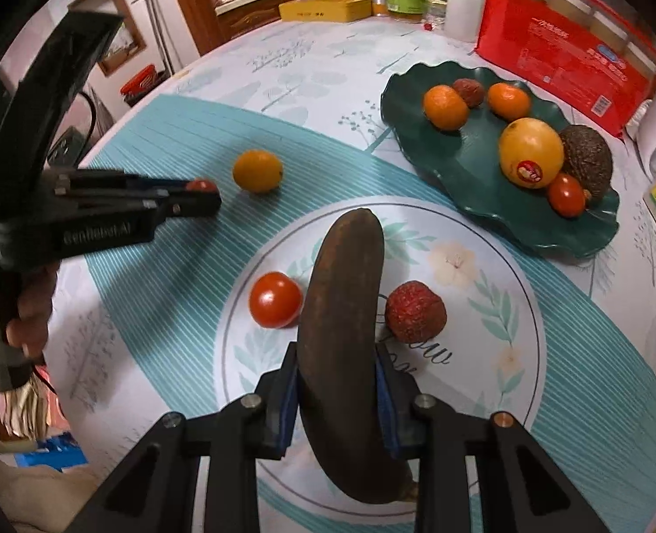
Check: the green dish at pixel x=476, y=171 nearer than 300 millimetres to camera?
yep
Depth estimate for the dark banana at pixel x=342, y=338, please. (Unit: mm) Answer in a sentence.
Its depth is about 100 millimetres.
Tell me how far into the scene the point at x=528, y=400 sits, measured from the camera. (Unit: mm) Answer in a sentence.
It's about 111 millimetres away.
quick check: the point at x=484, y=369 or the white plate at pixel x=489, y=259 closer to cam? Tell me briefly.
Looks like the point at x=484, y=369.
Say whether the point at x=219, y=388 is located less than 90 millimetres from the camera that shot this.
nope
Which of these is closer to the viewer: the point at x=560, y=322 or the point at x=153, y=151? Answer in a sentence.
The point at x=560, y=322 is nearer the lens.
